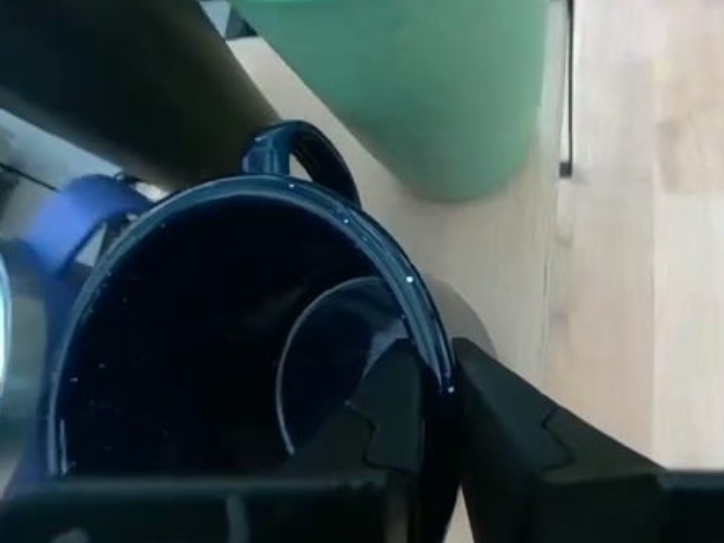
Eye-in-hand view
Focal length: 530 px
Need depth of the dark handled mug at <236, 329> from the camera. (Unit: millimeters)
151 mm
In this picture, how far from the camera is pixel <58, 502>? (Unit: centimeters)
3.6 cm
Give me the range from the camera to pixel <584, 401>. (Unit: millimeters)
299 mm
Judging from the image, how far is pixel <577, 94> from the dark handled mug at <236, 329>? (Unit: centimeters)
31.4 cm
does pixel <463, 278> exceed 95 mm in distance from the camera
yep
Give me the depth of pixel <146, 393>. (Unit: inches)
5.3 in
